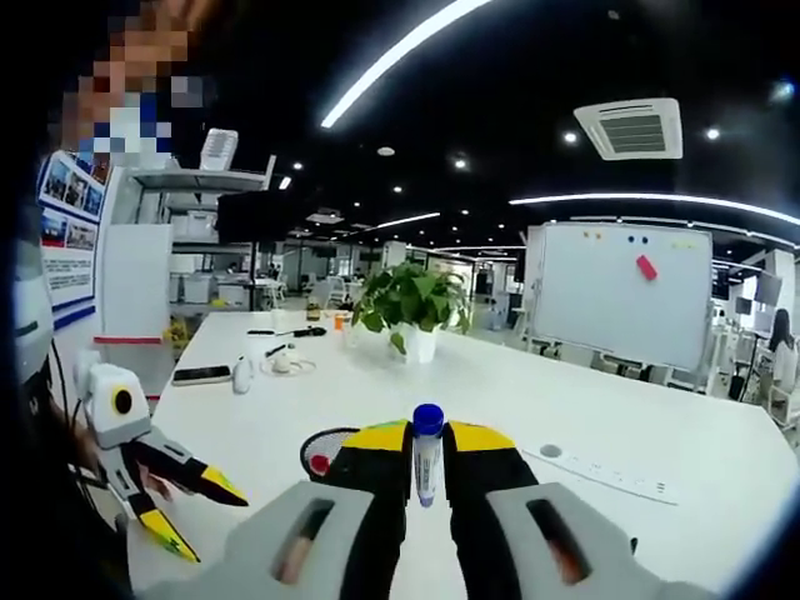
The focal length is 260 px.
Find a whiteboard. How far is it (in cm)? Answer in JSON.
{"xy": [595, 300], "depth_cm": 102.4}
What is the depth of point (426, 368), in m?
0.79
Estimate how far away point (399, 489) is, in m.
0.06
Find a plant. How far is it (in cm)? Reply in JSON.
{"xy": [409, 294], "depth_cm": 71.0}
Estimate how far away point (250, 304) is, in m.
1.63
